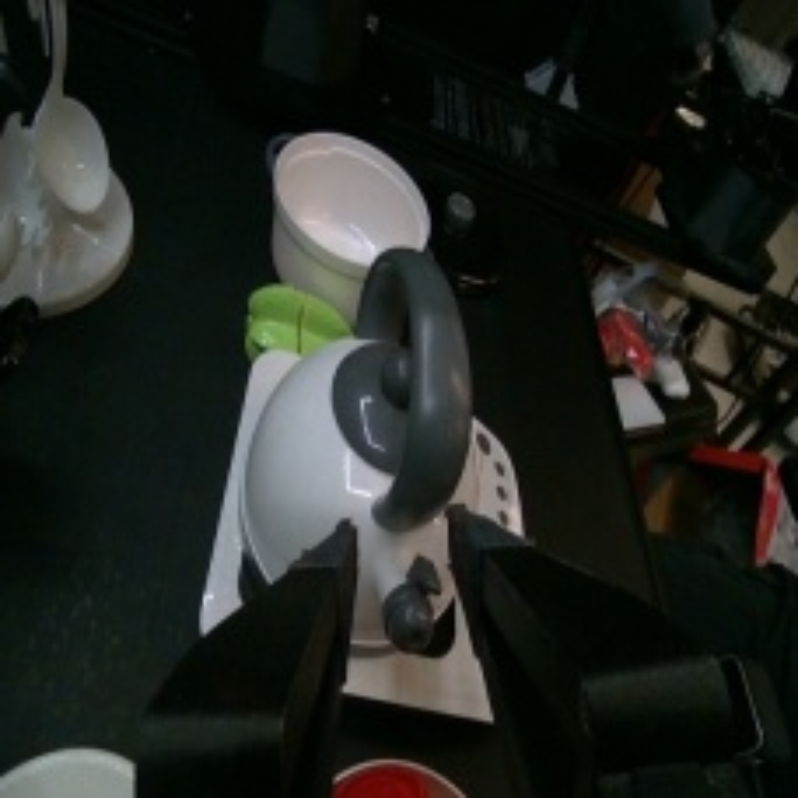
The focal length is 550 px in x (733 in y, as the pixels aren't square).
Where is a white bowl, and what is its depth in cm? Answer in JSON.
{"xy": [351, 194], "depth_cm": 46.3}
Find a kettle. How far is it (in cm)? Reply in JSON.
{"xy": [341, 474], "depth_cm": 23.0}
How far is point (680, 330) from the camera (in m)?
0.867
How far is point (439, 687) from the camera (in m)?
0.271
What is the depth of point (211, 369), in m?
0.365
